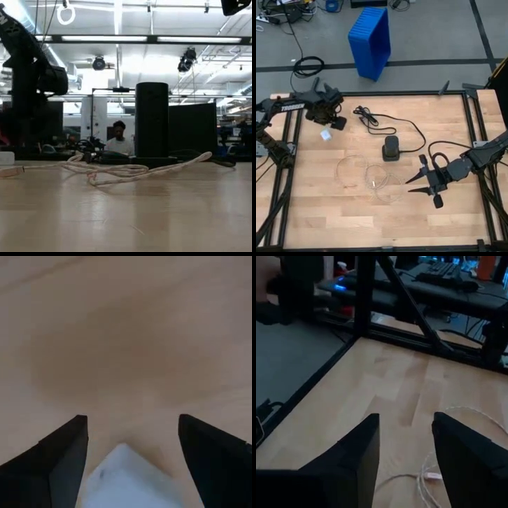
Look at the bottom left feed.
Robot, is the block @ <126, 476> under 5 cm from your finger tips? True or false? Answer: True.
